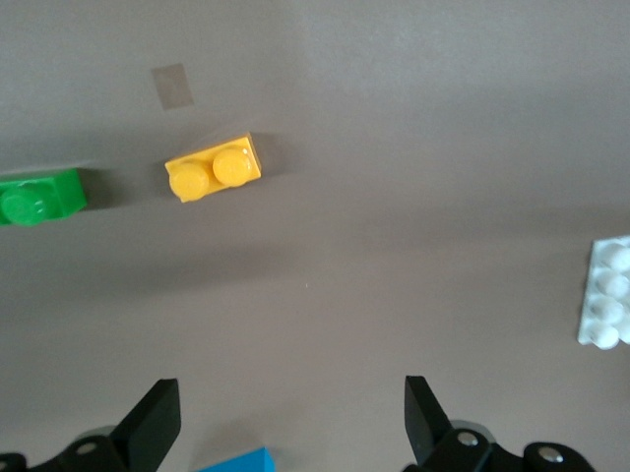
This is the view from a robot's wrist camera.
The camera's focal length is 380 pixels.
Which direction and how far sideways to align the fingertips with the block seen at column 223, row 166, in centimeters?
Left: 5.6 centimeters

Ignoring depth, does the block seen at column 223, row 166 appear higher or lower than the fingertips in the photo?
Higher

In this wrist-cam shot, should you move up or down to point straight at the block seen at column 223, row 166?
Up

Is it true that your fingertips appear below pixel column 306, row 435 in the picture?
No

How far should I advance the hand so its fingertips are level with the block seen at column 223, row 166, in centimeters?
Approximately 11.2 centimeters

